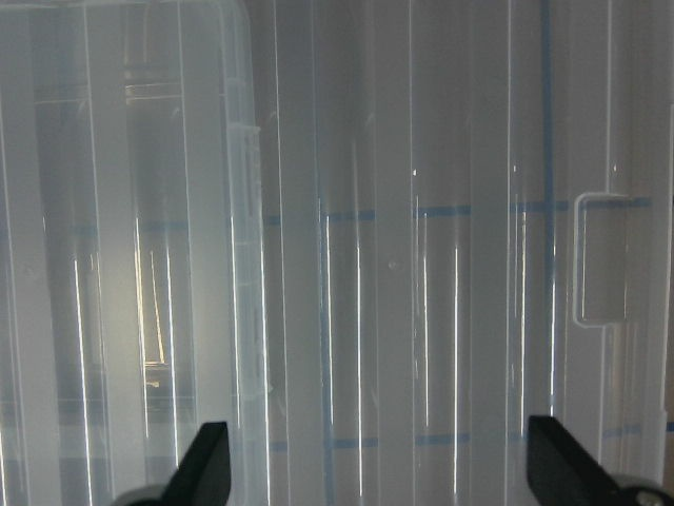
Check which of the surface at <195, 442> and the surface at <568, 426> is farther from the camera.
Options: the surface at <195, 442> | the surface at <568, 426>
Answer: the surface at <568, 426>
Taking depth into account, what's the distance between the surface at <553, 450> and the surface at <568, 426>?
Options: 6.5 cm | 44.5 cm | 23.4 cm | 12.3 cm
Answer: 23.4 cm
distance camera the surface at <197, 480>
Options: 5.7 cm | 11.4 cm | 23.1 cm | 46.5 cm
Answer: 11.4 cm
